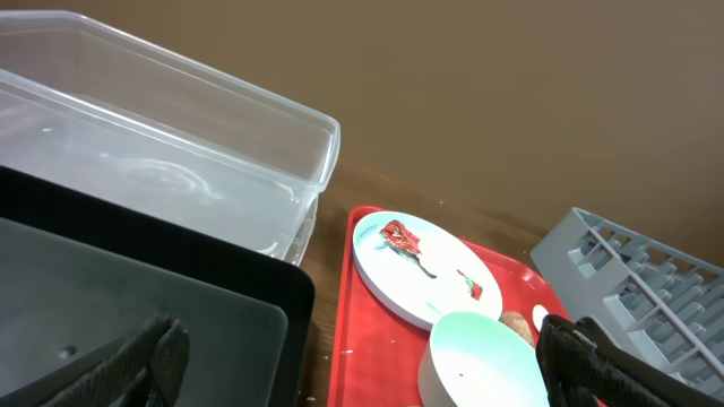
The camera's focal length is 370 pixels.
wrist cam says up or down from the gripper axis for the red tray near (380, 344)? Answer in JSON.
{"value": "down"}
right shift needed to reach the red tray near (380, 344)? Answer in JSON.
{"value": true}
Ignoring left-right and up-down, how far ahead of the fingers along the gripper's pointing direction is the black tray near (46, 210) in centimeters? Answer in JSON.
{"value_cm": 16.9}
The round plate near (421, 297): still ahead of the fingertips after they advance 50 cm in the direction they face? Answer in JSON.
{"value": false}
How far ahead along the tool axis is the red tray near (380, 344) from the TCP in centimeters? Answer in JSON.
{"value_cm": 16.1}
Find the left/right offset of the black tray near (46, 210) relative to the tips of the gripper. Use centimeters. Answer in JSON. Count right as positive.
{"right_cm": -23.4}
